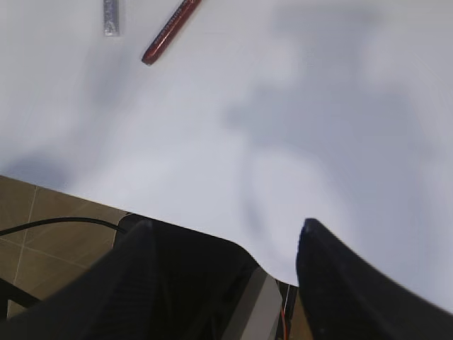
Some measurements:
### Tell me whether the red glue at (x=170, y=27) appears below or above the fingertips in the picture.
above

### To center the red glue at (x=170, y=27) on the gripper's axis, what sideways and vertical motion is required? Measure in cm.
left by 5.2, then up by 4.3

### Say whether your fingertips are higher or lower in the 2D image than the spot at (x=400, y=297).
higher

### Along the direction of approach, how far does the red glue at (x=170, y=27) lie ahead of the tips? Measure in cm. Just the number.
29.7

